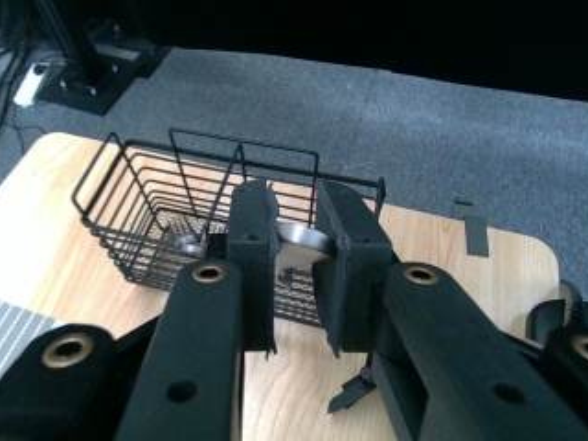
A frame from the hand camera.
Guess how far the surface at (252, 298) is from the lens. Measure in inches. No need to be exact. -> 3 in.
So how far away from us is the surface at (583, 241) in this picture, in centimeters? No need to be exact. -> 114 cm.
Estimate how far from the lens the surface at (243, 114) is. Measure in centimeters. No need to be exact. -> 141 cm.
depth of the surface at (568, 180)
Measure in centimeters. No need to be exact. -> 125 cm.
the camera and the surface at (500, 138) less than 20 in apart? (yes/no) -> No.
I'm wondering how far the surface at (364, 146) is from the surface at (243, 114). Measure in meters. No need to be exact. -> 0.44 m.
